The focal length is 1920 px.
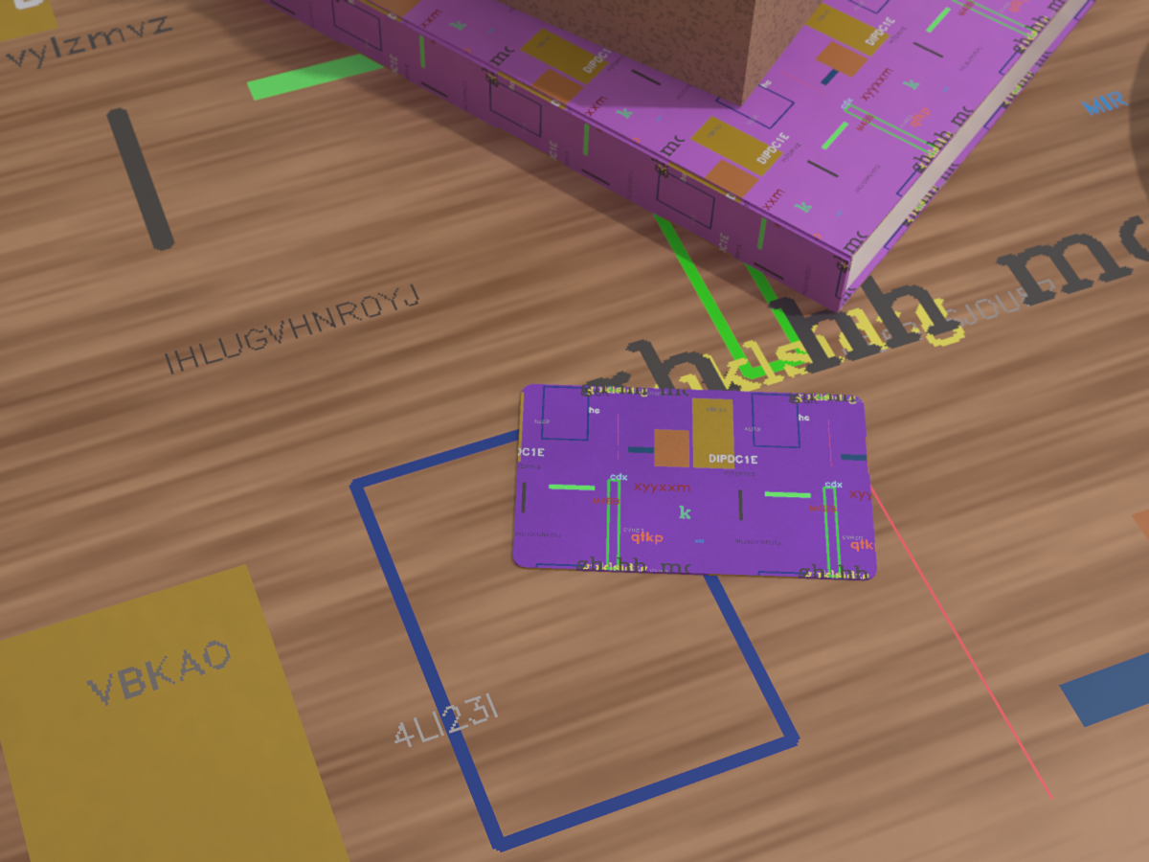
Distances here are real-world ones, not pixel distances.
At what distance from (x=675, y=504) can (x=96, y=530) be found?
13.8 cm

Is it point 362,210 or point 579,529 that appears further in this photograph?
point 362,210

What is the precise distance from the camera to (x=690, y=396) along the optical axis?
0.482 m

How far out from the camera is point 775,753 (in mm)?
427

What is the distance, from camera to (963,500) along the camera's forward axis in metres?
0.467

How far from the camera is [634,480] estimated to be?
1.533 feet

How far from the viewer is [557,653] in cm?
44.0

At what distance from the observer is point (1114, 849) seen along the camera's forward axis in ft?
1.363

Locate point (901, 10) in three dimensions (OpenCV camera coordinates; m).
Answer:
(0.091, -0.117, 0.537)

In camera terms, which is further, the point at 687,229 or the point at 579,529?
the point at 687,229

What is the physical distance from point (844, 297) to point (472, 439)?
4.11 inches

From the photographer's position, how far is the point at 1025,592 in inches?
17.82

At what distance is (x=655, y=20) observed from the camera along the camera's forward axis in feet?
1.659

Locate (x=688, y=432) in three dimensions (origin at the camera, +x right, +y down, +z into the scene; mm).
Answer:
(28, 0, 476)

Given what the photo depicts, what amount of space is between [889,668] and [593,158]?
6.47 inches

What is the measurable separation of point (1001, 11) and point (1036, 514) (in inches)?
6.12

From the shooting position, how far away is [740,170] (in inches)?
19.66

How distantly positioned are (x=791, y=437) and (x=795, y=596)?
0.045 meters

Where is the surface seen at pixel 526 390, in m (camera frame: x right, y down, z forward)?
(-0.012, -0.010, 0.482)

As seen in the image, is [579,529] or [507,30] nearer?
[579,529]

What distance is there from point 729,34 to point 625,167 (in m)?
0.045
